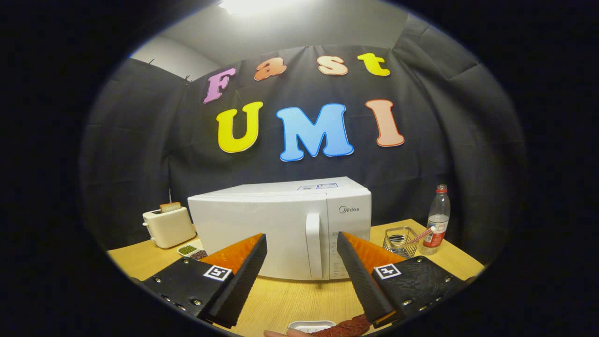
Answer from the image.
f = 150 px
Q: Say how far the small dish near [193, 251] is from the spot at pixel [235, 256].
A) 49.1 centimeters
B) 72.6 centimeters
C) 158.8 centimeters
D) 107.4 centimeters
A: A
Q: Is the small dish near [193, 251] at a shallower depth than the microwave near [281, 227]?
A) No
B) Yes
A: A
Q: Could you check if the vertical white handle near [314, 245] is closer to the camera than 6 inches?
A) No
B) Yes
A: A
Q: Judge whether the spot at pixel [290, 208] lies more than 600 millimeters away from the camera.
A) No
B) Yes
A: A
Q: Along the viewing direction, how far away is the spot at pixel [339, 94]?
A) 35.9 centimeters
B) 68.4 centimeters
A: B
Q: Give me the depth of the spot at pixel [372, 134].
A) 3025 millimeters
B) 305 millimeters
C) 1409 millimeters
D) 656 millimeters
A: D
